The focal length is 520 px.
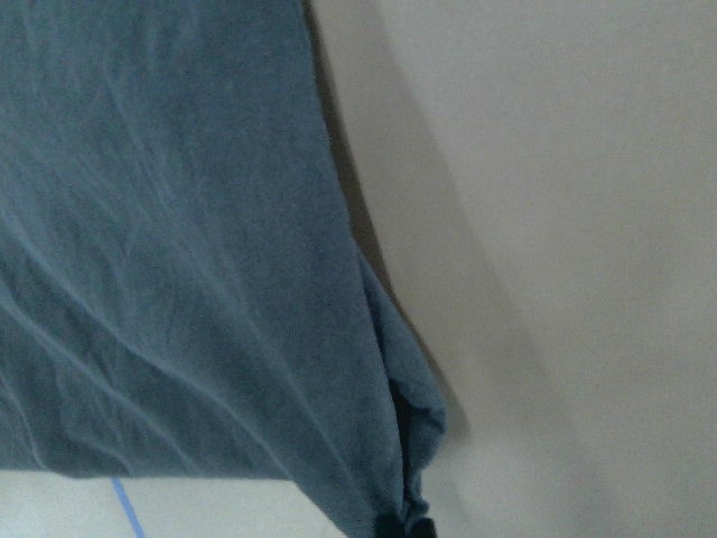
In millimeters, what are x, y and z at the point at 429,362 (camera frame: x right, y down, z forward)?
(23, 31, 167)

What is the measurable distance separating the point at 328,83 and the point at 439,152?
0.134ft

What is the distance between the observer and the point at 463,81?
0.137 metres

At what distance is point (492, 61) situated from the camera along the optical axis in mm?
132

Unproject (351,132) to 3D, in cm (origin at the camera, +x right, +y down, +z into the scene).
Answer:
(-0.3, -4.1, 15.7)

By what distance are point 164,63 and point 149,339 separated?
0.104 m

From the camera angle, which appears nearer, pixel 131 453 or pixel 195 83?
pixel 195 83

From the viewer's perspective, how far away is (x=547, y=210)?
136 millimetres

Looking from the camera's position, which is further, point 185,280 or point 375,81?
point 185,280

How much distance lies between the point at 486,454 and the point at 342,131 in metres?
0.113

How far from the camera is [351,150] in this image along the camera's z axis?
159mm

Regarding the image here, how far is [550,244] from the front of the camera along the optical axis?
0.454 feet

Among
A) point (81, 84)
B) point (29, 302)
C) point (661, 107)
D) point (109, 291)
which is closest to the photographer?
point (661, 107)

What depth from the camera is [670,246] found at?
125 millimetres

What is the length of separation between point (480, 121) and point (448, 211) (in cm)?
2.6

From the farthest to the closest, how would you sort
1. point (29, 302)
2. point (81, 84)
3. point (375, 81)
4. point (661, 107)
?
point (29, 302)
point (81, 84)
point (375, 81)
point (661, 107)

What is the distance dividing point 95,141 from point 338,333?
111 mm

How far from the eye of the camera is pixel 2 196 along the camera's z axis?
225mm

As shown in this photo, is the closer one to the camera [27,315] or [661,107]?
[661,107]

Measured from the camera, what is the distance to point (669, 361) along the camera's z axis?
132 mm

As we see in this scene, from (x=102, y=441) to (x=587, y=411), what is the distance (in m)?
0.227

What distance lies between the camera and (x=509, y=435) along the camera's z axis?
0.162 metres

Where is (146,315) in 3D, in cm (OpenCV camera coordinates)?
(-8.2, 1.9, 20.0)
